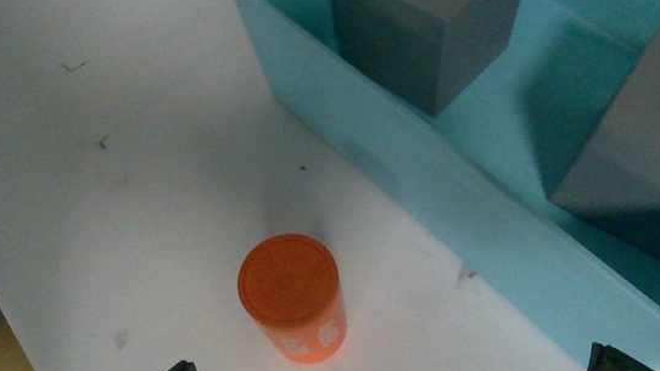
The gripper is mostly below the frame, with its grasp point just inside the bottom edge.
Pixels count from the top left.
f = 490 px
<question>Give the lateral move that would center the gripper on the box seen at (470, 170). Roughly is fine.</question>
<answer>49 millimeters right</answer>
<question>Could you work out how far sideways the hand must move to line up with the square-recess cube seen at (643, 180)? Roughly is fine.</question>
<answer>149 millimeters right</answer>
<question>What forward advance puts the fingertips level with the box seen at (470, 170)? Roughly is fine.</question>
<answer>Around 119 millimeters</answer>
